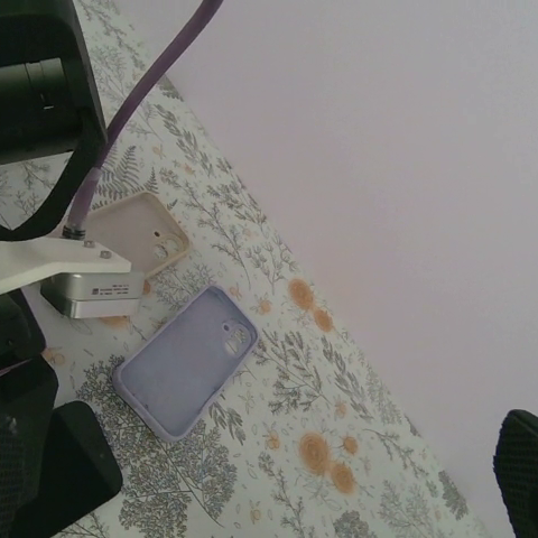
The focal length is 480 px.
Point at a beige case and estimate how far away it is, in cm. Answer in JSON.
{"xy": [139, 235], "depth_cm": 45.4}
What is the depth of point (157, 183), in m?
0.503
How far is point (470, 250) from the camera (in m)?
0.476
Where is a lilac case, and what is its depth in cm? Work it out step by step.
Position in the image: (187, 361)
Endpoints: (159, 329), (217, 393)
Size in pixels = sqrt((217 - 159)^2 + (393 - 329)^2) = 86 px
True size: about 7.6 cm
Distance from the camera = focal length * true size / size in pixels = 480 * 7.6 / 86 = 42.4 cm
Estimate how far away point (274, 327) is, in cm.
51.2
